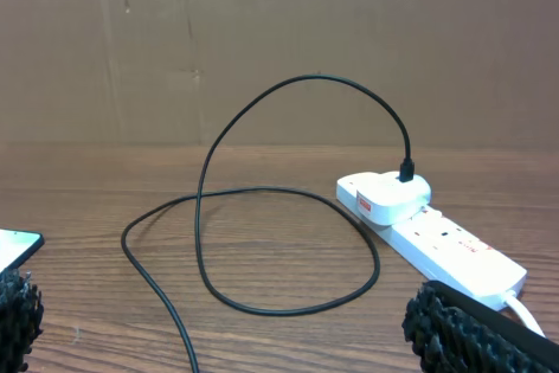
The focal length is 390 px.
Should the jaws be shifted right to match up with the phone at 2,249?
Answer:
No.
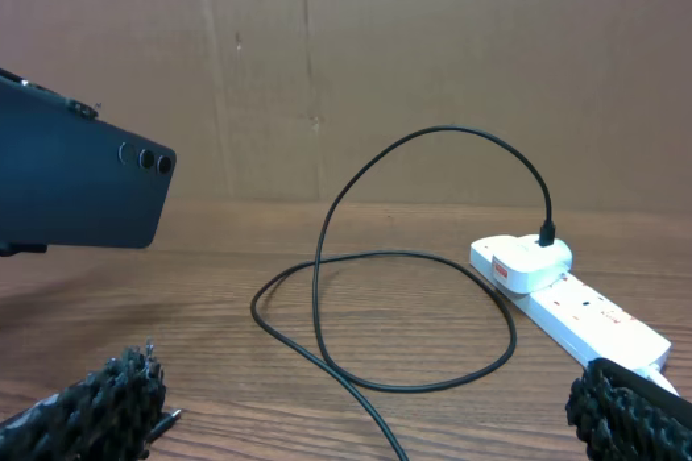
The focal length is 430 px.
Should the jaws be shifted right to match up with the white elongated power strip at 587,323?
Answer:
Yes.
